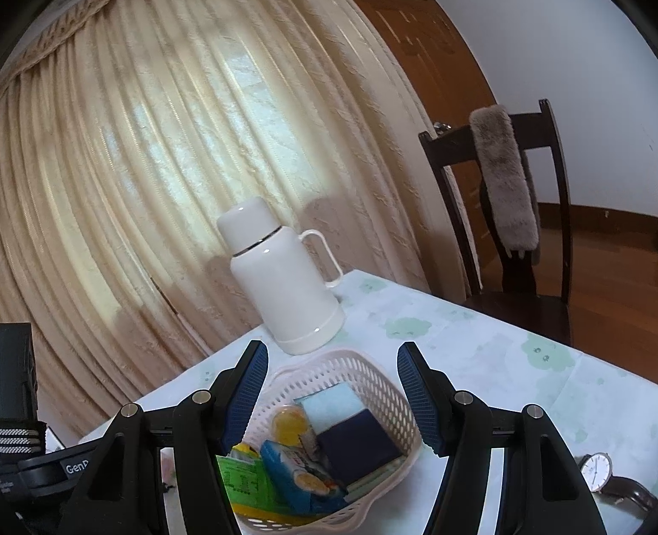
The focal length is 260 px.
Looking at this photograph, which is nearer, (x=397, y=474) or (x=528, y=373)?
(x=397, y=474)

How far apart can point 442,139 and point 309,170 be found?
0.523 m

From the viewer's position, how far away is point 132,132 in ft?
2.170

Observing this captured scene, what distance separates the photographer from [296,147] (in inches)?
36.27

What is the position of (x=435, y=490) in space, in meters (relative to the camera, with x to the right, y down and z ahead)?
(0.084, 0.173, 0.135)

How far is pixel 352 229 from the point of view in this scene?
105.8cm

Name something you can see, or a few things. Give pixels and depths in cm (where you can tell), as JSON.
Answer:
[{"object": "dark wooden chair", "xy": [534, 132], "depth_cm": 41.1}, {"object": "basket", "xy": [372, 373], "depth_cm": 21.7}, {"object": "wristwatch", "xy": [602, 473]}]

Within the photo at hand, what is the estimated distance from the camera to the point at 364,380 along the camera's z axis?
239 mm

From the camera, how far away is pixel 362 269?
1104 millimetres

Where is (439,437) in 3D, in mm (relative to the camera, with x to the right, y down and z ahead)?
(33, 51, 62)

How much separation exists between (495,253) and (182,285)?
71.36 inches

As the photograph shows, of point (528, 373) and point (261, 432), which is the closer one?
point (528, 373)

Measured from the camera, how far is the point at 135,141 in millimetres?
677

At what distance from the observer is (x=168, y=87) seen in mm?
666

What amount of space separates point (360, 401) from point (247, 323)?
84.7 centimetres

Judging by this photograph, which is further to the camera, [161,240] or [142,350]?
[142,350]

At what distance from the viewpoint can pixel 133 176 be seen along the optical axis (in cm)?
67.7

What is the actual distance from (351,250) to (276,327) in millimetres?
721
